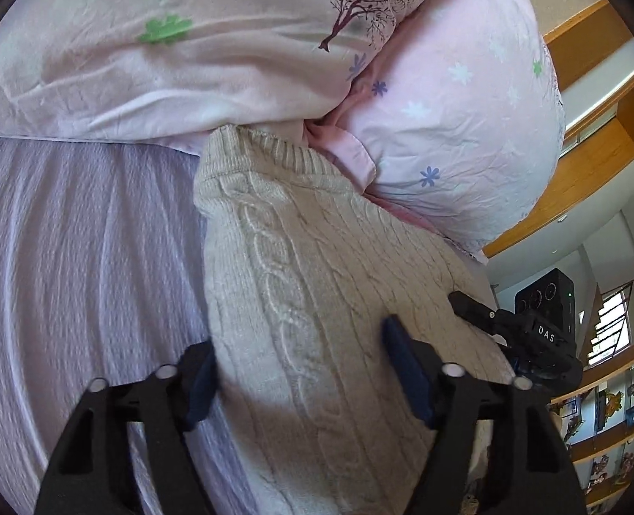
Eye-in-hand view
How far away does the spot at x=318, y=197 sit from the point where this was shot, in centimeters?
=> It's 16.3 centimeters away.
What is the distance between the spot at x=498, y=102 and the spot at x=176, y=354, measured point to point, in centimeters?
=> My estimate is 32.6 centimeters.
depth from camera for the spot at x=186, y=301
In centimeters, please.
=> Roughly 11.4 centimeters.
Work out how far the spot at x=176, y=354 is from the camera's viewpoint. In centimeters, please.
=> Somewhere near 10.0 centimeters.
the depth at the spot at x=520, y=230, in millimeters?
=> It's roughly 1374 millimeters from the lens.
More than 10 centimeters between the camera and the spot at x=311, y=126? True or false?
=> True.
